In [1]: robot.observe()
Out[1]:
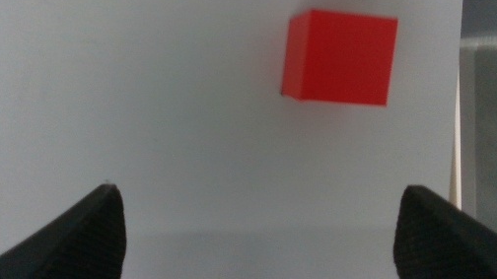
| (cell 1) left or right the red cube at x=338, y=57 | right |
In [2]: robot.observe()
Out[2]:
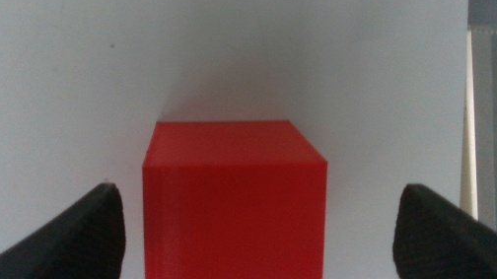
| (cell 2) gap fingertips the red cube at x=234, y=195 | 0.9 cm |
